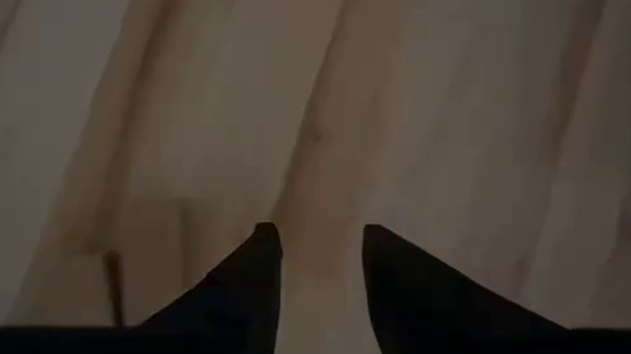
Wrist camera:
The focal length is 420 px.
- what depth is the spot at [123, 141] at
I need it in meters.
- 0.182 meters
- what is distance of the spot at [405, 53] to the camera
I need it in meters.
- 0.214 meters
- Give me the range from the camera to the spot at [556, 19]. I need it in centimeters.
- 23.4 centimeters
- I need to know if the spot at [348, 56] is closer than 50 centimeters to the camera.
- Yes
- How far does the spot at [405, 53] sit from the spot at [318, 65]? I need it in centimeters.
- 4.6 centimeters
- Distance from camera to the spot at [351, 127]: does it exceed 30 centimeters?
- No
